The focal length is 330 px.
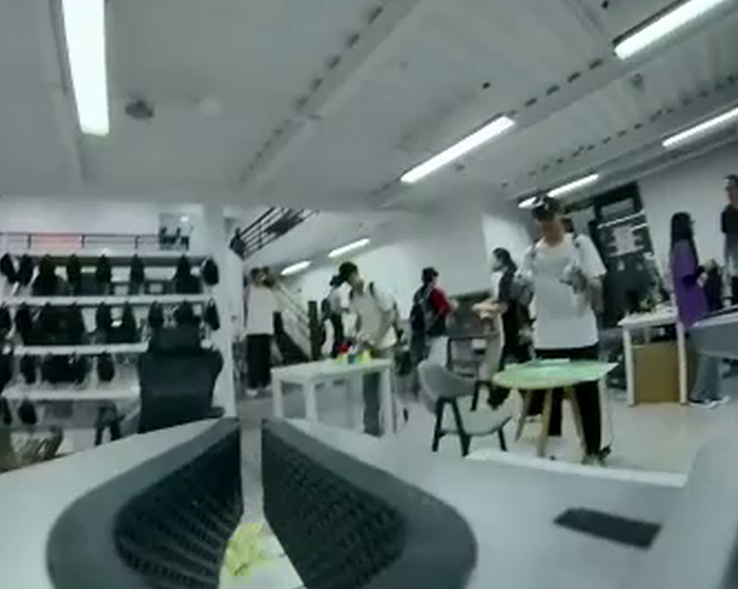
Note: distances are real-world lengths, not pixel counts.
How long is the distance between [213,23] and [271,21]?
35.2 cm

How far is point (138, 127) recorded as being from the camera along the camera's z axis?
2.136 m

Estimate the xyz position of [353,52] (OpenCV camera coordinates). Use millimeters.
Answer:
(-2, -1604, 1953)

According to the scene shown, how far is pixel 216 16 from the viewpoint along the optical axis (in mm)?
1399

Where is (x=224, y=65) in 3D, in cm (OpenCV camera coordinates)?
(-88.0, -157.8, 181.6)

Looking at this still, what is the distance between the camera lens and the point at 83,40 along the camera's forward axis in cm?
89.6

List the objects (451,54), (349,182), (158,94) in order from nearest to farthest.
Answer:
(158,94) → (451,54) → (349,182)

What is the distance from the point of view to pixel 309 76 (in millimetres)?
2167

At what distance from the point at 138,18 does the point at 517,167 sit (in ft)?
15.990

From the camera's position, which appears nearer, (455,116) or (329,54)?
(329,54)

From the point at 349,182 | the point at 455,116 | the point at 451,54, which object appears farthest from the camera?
the point at 349,182

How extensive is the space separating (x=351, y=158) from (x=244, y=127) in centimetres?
140.3

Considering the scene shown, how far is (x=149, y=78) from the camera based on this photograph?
5.478 feet

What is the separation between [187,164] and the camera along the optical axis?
9.816ft

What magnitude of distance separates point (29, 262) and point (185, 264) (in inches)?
53.83

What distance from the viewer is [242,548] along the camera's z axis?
33.1 cm

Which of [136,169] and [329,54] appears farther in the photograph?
[136,169]

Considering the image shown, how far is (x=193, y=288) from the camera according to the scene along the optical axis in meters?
2.763

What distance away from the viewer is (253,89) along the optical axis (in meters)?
2.152

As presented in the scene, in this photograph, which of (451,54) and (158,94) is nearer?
(158,94)

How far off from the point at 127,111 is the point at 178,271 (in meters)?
1.508

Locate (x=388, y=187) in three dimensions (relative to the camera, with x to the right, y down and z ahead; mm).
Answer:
(329, -1512, 4762)

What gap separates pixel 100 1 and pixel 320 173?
126.14 inches
